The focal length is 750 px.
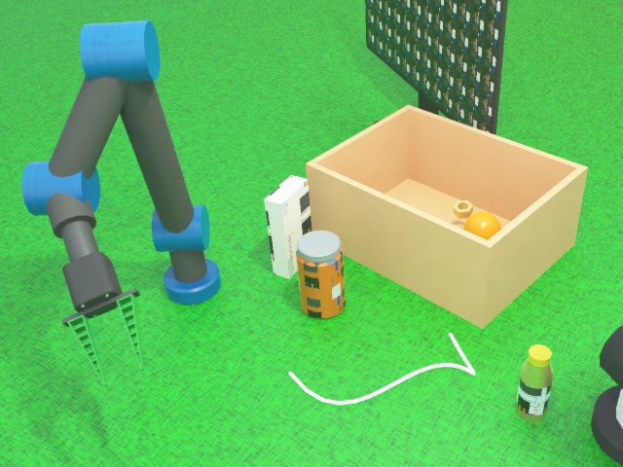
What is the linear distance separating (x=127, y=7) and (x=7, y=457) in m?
1.964

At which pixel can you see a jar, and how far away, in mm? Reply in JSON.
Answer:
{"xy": [320, 273], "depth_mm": 1221}

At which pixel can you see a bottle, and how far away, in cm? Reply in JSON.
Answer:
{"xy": [534, 384], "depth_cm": 103.4}

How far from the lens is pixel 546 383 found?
103.4cm

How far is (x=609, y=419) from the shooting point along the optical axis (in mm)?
1031

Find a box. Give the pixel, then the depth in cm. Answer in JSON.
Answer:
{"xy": [287, 223], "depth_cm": 131.7}

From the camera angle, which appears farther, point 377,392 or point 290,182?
point 290,182

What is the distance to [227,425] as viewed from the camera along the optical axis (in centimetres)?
111.3

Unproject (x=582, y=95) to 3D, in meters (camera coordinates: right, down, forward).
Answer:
(0.686, -0.348, 1.888)

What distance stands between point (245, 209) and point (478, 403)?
2.213 feet

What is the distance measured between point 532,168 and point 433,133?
0.743 feet

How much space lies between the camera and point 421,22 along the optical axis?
1.605 metres

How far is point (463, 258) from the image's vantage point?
3.915 ft

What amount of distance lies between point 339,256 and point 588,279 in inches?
17.99

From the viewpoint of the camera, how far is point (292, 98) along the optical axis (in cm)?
198.7

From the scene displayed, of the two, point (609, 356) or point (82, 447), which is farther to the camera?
point (82, 447)

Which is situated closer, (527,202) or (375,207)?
(375,207)

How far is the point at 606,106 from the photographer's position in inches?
72.20

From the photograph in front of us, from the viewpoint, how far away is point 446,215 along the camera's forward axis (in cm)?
150.4

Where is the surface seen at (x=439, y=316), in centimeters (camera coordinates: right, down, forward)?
(21.8, 14.2, 127.1)
